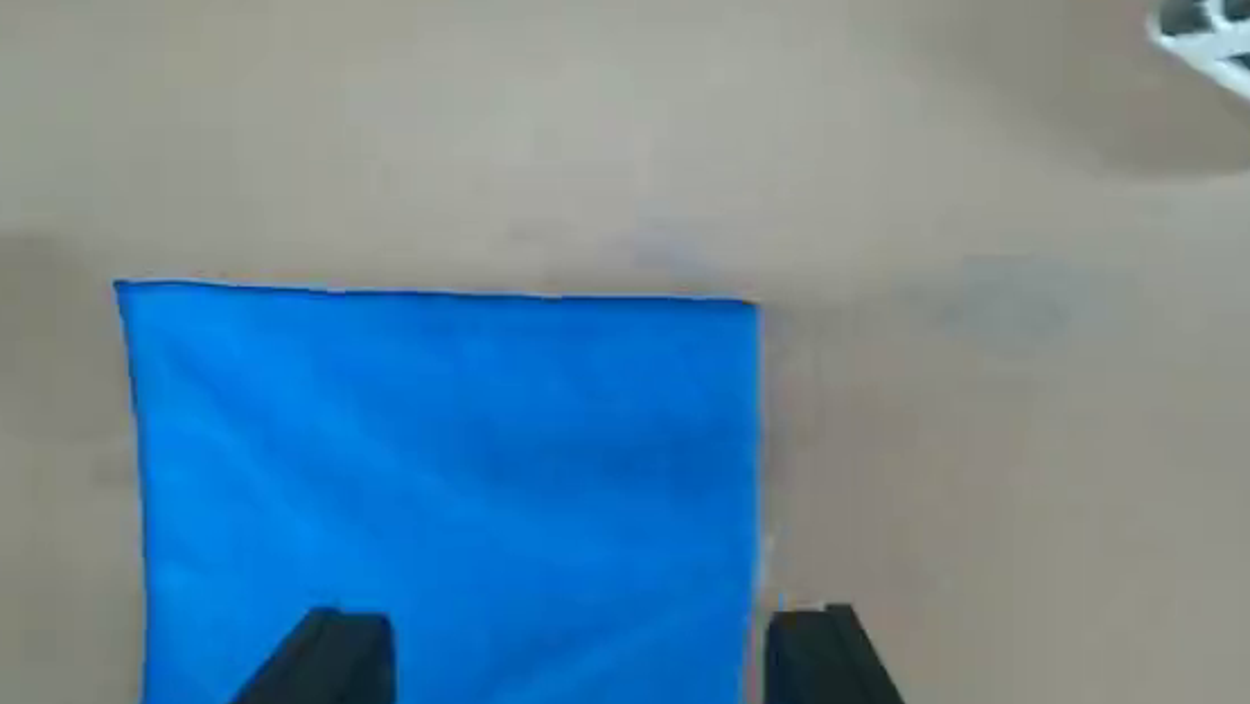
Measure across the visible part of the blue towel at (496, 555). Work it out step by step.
Actual span ≈ 38.4 cm
Opposite edges: (146, 544), (754, 564)
Apparent span = sqrt((754 - 146)^2 + (564 - 544)^2) = 608 px
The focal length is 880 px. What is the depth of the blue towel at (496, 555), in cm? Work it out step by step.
Depth = focal length * actual span / apparent span = 880 * 38.4 / 608 = 55.6 cm
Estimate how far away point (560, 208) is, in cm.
51.8
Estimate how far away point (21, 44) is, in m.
0.493
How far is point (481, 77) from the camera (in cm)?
50.3
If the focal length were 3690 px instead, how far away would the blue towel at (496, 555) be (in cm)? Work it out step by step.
Depth = focal length * actual span / apparent span = 3690 * 38.4 / 608 = 233.1 cm
